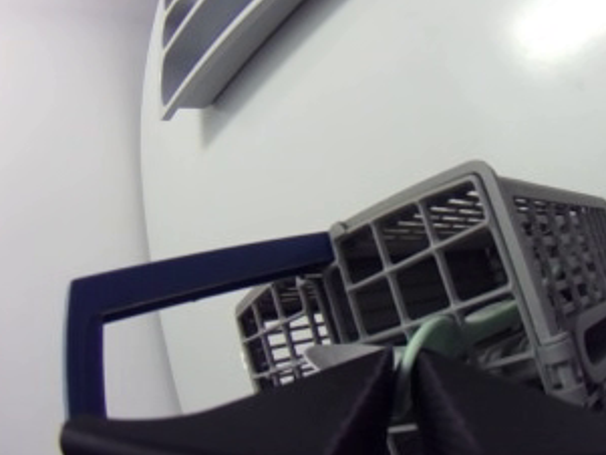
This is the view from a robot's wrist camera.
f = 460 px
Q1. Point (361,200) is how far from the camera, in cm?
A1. about 31.7 cm

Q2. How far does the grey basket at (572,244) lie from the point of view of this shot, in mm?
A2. about 124 mm

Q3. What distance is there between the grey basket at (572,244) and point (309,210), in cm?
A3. about 25.7 cm

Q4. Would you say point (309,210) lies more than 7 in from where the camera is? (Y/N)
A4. Y

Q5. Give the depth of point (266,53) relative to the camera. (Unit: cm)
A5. about 42.6 cm

